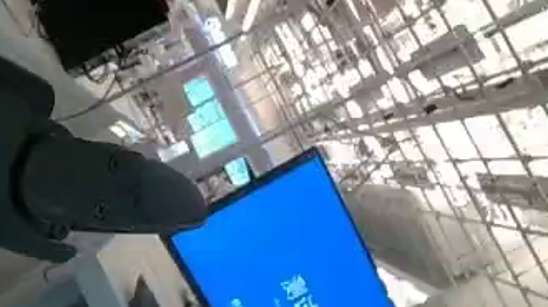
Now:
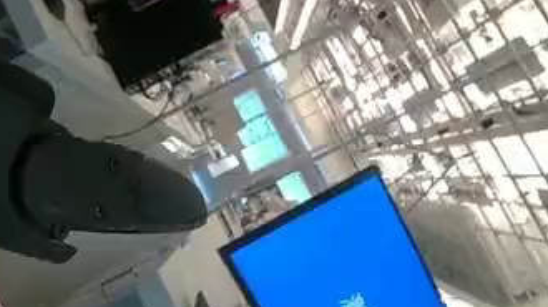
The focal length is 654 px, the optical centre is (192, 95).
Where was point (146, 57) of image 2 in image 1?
[90, 38]
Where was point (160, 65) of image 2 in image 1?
[104, 47]
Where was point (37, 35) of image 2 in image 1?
out of view
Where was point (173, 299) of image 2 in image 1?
[113, 283]
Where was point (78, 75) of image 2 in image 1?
[19, 56]
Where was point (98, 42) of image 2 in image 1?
[40, 22]
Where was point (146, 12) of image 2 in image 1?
out of view
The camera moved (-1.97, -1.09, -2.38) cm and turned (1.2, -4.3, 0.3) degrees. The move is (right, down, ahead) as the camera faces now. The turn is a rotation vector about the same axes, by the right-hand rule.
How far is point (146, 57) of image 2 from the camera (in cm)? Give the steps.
Same point in image 1: (90, 38)
Lens distortion: small
Without the rotation = (90, 38) rotated by (-1.2, 4.3, -0.3) degrees = (140, 53)
Parallax in x = 140 - 146 = -6 px, too small to triangulate
Depth ~ 188.0 cm
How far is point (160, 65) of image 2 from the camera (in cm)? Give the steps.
Same point in image 1: (104, 47)
Lens distortion: small
Without the rotation = (104, 47) rotated by (-1.2, 4.3, -0.3) degrees = (153, 61)
Parallax in x = 153 - 160 = -7 px, too small to triangulate
Depth ~ 188.3 cm
